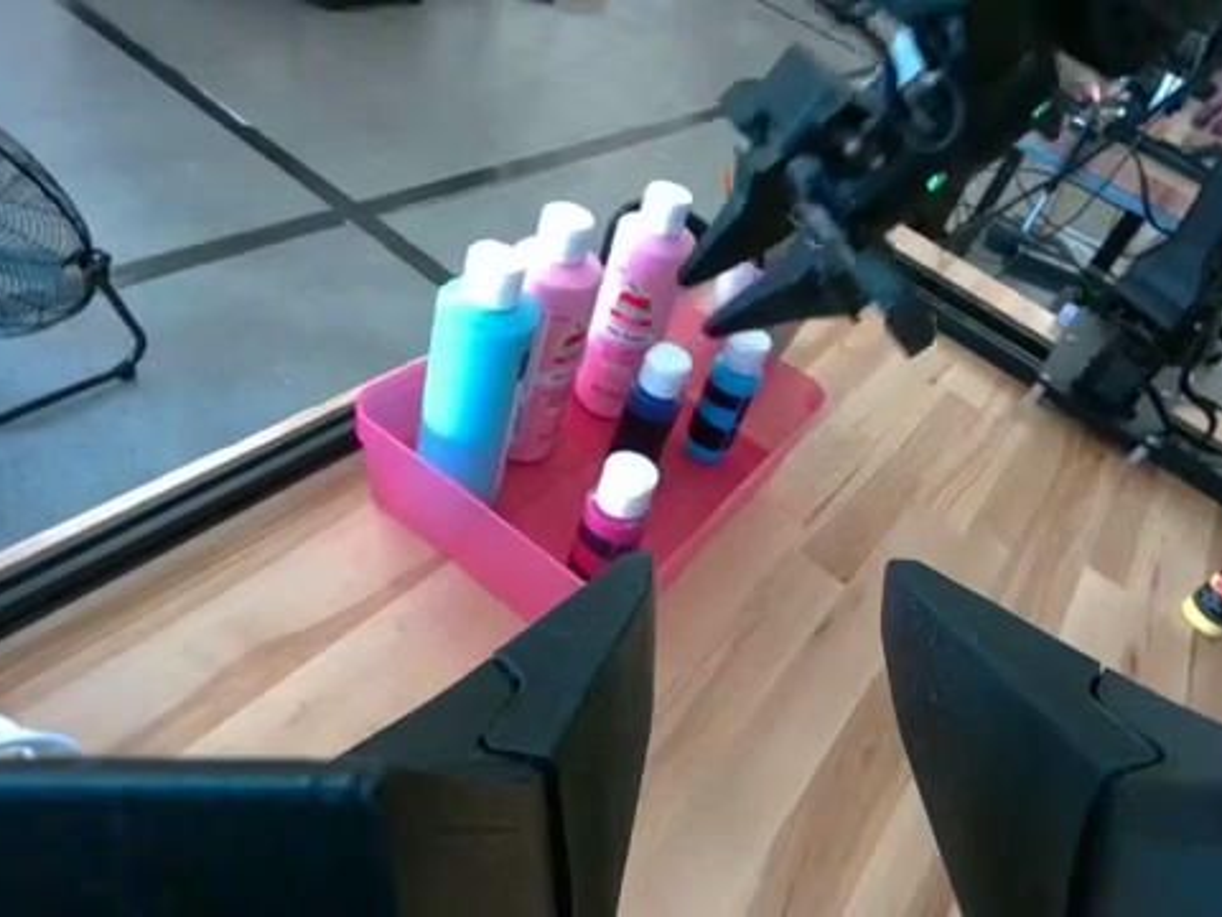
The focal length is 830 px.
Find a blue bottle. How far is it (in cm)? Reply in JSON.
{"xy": [484, 319], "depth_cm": 38.7}
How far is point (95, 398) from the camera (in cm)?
150.0
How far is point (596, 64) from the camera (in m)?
3.455
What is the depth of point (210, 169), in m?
2.131
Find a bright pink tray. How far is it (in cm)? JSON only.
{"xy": [507, 538], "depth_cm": 40.5}
